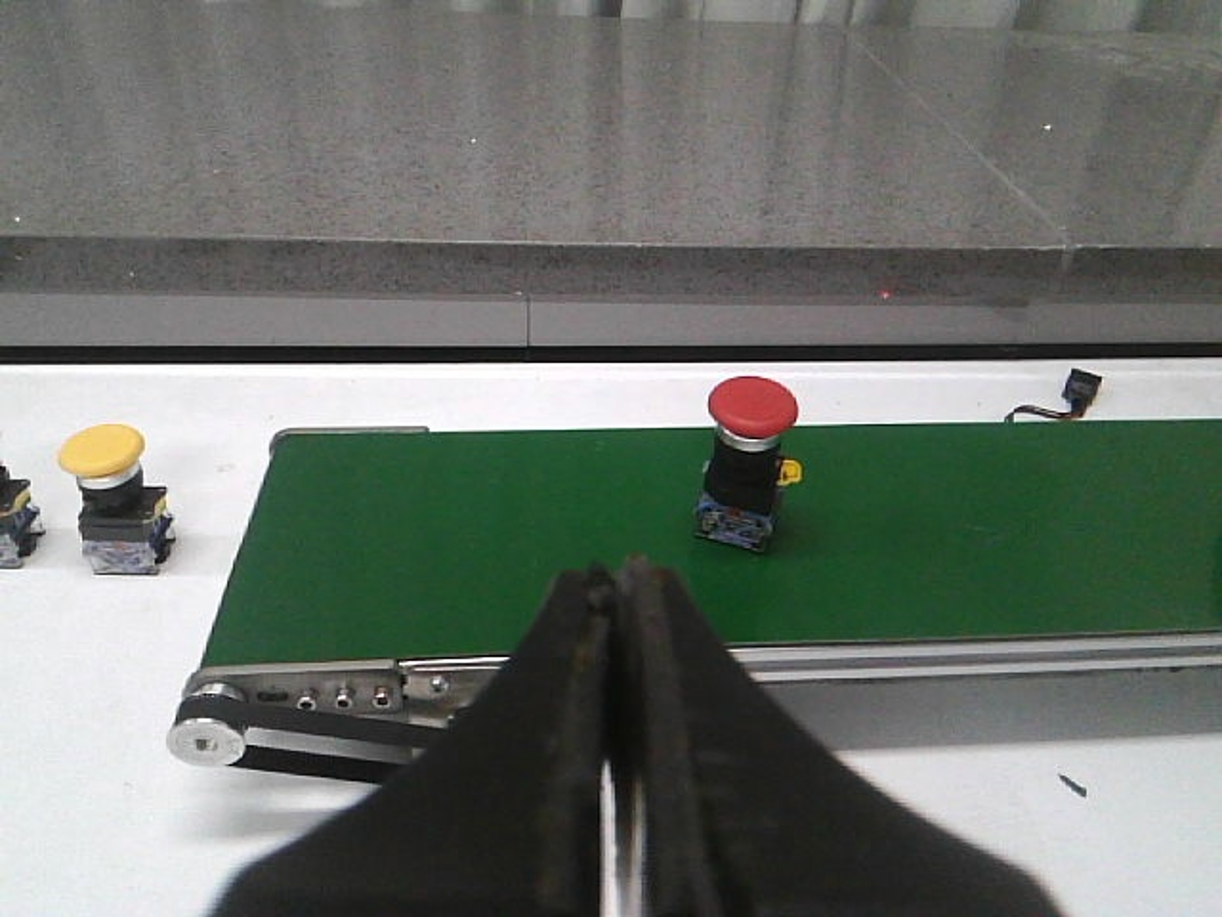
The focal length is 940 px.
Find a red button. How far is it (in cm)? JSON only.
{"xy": [753, 405], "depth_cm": 40.4}
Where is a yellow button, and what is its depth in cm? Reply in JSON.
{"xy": [104, 449], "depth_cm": 46.2}
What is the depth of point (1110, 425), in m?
0.524
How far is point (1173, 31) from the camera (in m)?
1.219
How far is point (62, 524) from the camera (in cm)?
52.3
